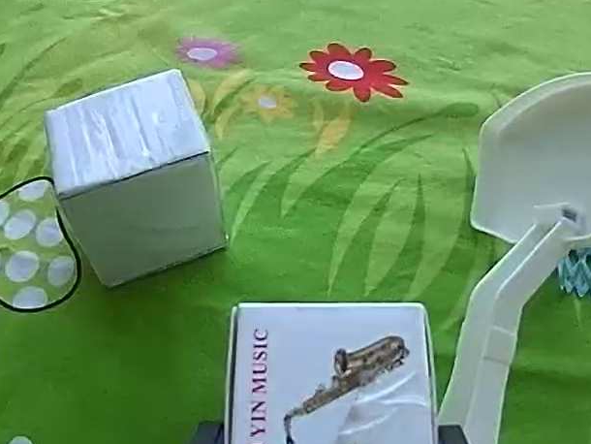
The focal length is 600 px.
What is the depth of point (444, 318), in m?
0.169
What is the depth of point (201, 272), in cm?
17.3
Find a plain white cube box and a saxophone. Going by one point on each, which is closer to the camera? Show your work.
Plain white cube box: at (135, 175), depth ≈ 13.6 cm
Saxophone: at (330, 398), depth ≈ 11.4 cm
Comparison: 11.4 < 13.6
Closer: saxophone
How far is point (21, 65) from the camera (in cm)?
21.9
